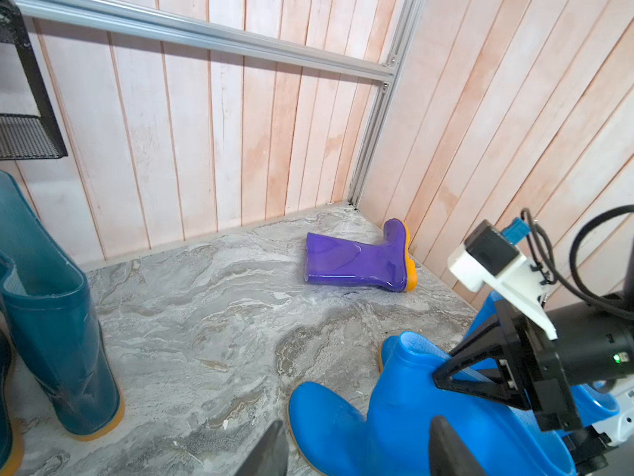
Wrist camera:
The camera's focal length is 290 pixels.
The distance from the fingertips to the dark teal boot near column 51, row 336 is 10.5 inches.
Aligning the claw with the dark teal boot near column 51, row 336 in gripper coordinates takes 9.3 inches to the left and 2.3 inches down.
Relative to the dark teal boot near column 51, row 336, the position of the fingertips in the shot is lower.
